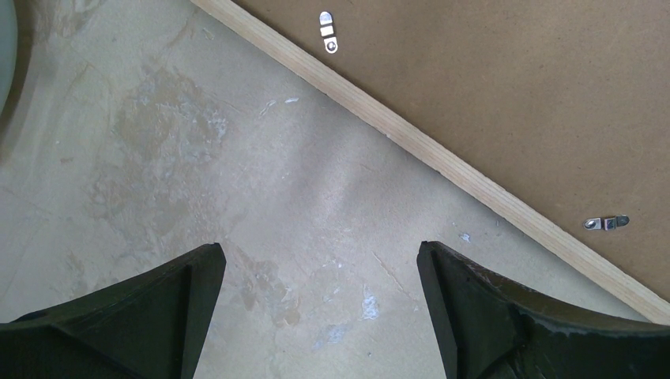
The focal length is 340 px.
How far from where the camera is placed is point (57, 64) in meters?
0.25

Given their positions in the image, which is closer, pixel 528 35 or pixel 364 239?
pixel 528 35

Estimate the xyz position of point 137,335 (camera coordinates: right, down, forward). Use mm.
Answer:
(-52, 37, 87)

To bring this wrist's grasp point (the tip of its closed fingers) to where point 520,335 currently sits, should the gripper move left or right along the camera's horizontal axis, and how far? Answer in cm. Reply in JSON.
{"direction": "right", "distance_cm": 4.7}

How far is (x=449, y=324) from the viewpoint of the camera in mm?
118

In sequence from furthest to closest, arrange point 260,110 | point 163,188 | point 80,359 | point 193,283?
point 163,188
point 260,110
point 193,283
point 80,359

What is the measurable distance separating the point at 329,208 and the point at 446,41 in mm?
132

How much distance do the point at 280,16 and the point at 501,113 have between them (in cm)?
15.2

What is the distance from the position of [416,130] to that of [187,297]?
0.535ft

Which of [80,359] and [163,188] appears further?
[163,188]

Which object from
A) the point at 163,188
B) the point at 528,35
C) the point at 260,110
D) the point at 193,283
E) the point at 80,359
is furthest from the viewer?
the point at 163,188

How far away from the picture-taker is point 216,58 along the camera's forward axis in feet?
0.76

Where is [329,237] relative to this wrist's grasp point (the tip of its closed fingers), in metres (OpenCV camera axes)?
(0.000, 0.007, 0.099)

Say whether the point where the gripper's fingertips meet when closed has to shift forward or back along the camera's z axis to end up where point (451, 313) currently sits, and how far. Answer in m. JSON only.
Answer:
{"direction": "back", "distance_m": 0.030}

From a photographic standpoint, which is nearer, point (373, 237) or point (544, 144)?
point (544, 144)

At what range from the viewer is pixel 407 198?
23.2 cm

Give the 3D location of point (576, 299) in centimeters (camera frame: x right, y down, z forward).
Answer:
(16.1, 7.3, 22.9)

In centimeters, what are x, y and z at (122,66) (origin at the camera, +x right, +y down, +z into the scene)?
(-15.8, -9.1, 24.4)

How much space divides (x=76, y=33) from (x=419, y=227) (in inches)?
11.18

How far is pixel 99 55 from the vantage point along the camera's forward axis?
0.803 ft

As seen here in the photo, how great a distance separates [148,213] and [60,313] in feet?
0.71

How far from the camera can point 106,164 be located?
26.3cm

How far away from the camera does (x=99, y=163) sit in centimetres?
26.4

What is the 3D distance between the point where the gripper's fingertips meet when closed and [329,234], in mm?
99

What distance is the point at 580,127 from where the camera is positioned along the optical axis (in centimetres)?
20.0

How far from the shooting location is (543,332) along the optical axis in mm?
65

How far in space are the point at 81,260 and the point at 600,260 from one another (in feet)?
1.28
